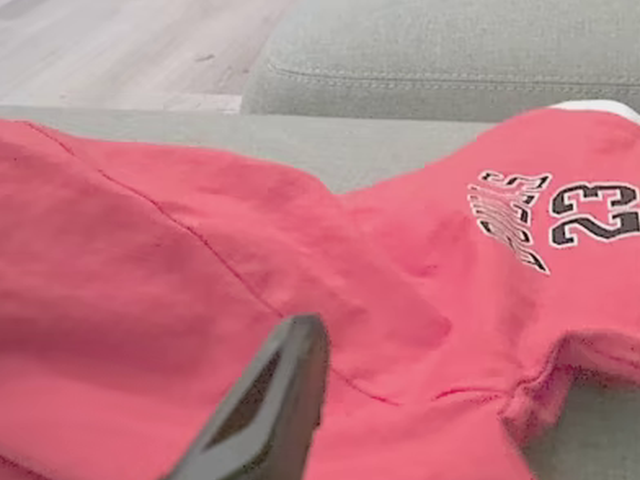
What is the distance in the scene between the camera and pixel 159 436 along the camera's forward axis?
8.18 inches

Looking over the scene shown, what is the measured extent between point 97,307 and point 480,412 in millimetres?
103

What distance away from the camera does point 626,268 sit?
0.791 feet

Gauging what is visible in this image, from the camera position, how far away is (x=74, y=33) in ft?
5.552

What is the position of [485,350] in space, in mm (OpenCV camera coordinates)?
(48, 32, 228)

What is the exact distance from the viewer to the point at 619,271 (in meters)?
0.241

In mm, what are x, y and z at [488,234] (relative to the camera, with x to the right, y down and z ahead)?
(57, -2, 270)

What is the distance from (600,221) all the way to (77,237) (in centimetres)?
16.1

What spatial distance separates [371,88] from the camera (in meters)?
0.591

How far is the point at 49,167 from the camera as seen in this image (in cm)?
23.0

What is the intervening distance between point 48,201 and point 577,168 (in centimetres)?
17.7

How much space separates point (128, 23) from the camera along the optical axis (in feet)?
5.611

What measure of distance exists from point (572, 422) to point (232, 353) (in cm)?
10.1

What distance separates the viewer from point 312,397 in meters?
0.099

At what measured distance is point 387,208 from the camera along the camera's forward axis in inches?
12.07

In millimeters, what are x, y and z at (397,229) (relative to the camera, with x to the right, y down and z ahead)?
(28, -4, 293)
